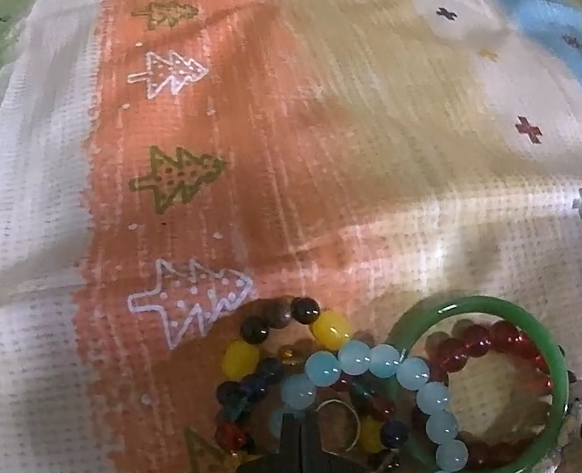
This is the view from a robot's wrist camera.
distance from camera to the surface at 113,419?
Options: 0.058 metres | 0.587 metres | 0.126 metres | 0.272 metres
0.126 metres
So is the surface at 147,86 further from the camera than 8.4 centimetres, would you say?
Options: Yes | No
Yes
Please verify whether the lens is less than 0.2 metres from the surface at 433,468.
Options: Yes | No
Yes
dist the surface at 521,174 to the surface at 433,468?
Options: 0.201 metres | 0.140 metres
0.140 metres
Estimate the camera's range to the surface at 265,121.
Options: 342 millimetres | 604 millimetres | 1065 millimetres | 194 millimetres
194 millimetres
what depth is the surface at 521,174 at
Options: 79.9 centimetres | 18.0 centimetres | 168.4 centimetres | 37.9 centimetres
18.0 centimetres
